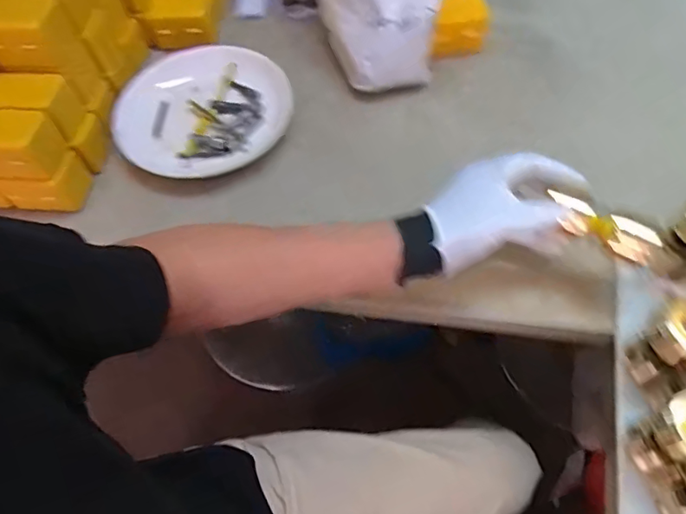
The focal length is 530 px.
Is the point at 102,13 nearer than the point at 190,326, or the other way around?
the point at 190,326

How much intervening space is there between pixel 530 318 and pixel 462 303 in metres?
0.066

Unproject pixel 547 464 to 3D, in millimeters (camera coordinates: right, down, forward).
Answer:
(423, 428, 1096)

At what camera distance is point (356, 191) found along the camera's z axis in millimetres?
636

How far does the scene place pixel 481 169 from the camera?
447 mm

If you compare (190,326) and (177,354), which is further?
(177,354)

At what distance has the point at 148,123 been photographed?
0.628 meters

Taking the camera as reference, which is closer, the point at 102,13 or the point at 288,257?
the point at 288,257

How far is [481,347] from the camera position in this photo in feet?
3.839

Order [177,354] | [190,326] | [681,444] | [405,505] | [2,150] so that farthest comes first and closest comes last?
[177,354], [405,505], [2,150], [190,326], [681,444]

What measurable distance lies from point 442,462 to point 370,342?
59.4cm

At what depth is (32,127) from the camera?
518mm

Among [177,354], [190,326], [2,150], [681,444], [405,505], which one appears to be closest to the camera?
[681,444]

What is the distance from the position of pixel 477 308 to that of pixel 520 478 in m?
0.256

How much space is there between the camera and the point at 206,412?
1103 mm

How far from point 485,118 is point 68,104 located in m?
0.461

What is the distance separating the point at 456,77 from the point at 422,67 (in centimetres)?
5.1

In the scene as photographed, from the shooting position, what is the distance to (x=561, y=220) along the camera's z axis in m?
0.444

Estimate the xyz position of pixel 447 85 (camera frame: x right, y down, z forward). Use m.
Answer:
(0.126, -0.207, 0.639)

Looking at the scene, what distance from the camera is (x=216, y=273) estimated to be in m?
0.433

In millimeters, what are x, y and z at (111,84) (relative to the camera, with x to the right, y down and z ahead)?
(-272, -203, 621)

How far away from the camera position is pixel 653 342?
42.2cm

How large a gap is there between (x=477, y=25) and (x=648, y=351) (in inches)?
16.66
